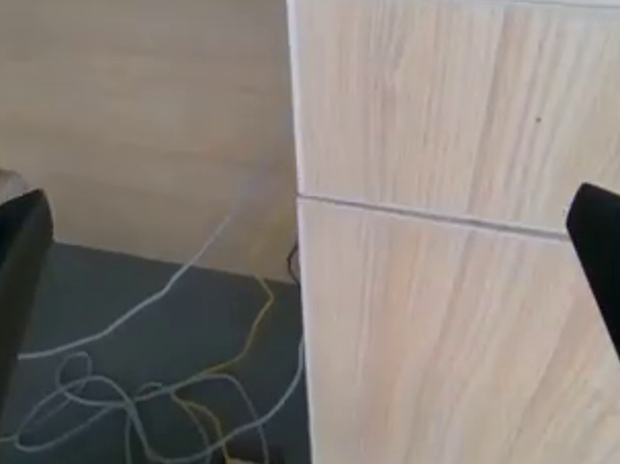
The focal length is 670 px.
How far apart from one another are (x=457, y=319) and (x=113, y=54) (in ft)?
2.779

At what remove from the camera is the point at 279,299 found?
4.566 ft

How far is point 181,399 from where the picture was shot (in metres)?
1.293

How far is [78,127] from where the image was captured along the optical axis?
1.242m

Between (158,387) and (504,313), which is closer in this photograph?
(504,313)

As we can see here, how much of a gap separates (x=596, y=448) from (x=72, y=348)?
1.083 meters

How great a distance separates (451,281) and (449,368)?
11.6 centimetres

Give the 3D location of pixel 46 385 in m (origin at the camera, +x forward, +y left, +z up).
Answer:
(1.323, 0.536, -0.312)

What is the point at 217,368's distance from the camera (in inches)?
51.99

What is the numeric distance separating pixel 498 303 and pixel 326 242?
0.109 m

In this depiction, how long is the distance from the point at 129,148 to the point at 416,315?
0.943 m

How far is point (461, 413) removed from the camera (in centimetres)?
55.9

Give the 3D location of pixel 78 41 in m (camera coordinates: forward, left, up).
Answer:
(1.074, 0.379, 0.311)

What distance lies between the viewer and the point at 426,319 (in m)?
0.447

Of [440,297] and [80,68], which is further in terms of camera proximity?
[80,68]

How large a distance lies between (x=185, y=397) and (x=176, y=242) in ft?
1.182

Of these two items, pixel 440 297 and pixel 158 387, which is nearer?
pixel 440 297

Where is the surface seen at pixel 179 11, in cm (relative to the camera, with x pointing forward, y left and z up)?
(99.6, 19.8, 33.1)

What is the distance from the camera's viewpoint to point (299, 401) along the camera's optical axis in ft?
4.173

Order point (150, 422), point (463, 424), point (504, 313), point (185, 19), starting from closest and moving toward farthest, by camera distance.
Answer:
point (504, 313), point (463, 424), point (185, 19), point (150, 422)

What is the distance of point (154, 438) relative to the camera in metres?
1.258

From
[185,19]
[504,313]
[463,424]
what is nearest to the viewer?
[504,313]

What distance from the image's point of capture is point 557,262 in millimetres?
369
